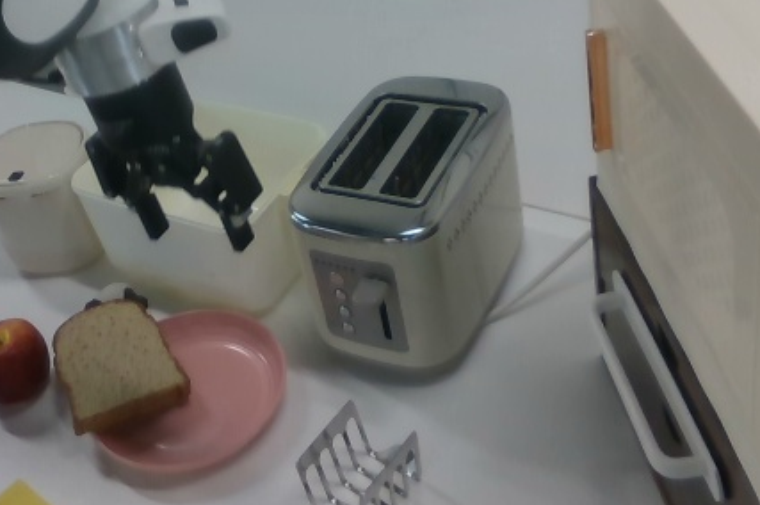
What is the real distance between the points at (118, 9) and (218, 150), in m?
0.129
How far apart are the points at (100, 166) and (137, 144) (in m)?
0.093
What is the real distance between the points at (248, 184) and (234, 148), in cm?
3.4
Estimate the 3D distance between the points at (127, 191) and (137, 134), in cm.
10.2
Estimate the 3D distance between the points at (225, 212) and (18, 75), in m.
0.213
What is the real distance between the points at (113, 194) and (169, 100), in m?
0.137
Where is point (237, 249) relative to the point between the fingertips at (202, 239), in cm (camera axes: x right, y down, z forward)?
2.9, 0.4, -3.8
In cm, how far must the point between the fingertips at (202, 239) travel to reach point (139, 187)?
6.9
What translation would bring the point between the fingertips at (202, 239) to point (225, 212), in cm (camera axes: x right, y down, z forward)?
2.0, -2.7, -6.1
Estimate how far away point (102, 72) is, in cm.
76.0
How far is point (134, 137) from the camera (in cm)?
79.5
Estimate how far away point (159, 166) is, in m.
0.823
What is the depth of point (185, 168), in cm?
82.1
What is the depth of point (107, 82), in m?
0.764
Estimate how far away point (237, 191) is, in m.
0.805
